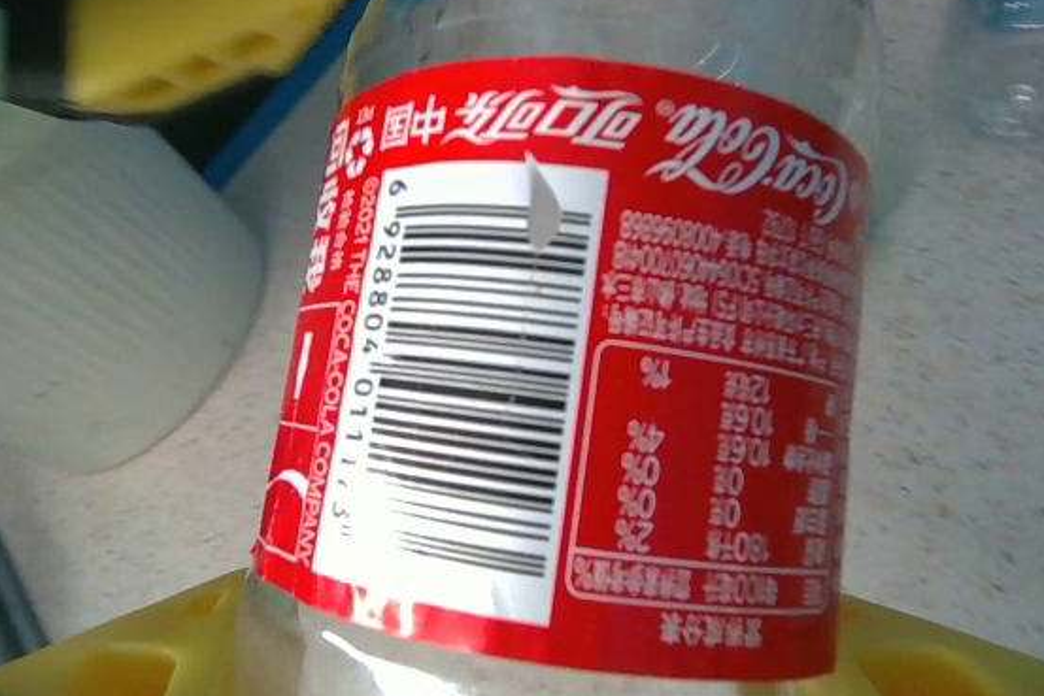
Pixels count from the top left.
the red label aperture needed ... 50 millimetres
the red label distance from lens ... 54 millimetres
